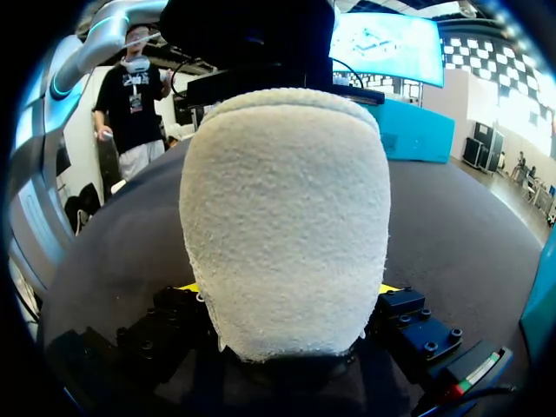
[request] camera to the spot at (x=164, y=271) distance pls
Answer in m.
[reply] Maybe 0.137 m.
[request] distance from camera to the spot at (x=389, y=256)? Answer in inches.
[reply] Around 5.8 in.
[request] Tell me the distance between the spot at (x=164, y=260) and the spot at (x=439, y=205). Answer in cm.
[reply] About 36.3 cm apart.
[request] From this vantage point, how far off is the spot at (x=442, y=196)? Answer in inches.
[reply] The camera is 9.1 in from the spot at (x=442, y=196).
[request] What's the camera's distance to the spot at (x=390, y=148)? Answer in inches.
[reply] The spot at (x=390, y=148) sits about 13.6 in away.
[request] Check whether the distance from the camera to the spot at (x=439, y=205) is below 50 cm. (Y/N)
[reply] Y
